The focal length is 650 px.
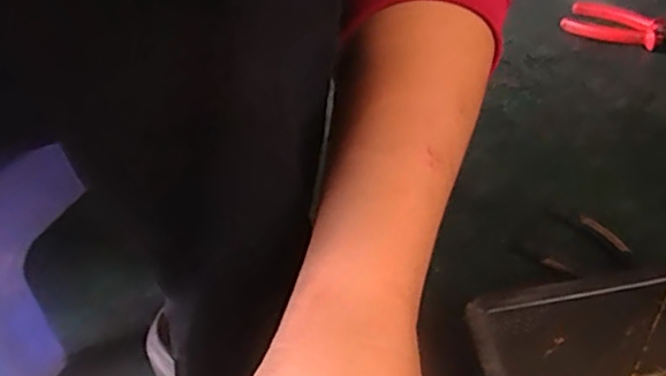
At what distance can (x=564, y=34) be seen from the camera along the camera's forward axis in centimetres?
82.2

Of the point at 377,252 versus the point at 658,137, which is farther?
the point at 658,137

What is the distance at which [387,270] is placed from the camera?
0.607 ft

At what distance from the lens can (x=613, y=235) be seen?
21.64 inches

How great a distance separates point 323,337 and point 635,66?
0.723 m

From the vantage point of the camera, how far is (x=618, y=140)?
66.5 centimetres

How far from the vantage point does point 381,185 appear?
19.9cm

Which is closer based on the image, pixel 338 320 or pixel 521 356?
pixel 338 320

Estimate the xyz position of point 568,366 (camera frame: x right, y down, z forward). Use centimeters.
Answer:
(16.1, 12.3, 42.3)

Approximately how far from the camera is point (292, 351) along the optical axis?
0.554ft

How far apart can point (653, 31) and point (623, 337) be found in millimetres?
496

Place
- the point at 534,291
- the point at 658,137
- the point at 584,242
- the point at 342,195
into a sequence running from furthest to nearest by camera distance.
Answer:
the point at 658,137 → the point at 584,242 → the point at 534,291 → the point at 342,195

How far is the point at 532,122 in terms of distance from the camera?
0.715 m

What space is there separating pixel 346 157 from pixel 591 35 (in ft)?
2.302

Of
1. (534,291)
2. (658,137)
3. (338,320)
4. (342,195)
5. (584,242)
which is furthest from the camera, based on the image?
(658,137)

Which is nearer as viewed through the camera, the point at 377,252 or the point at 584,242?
the point at 377,252

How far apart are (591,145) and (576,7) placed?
0.901 feet

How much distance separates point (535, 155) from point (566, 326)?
0.314m

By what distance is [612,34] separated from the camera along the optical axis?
78.5cm

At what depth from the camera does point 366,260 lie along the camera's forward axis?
183 millimetres

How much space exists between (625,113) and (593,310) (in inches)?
15.13

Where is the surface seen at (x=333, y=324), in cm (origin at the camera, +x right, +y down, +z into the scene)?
(0.1, 3.5, 16.8)

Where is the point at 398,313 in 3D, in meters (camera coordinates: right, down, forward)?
(0.019, 0.035, 0.181)
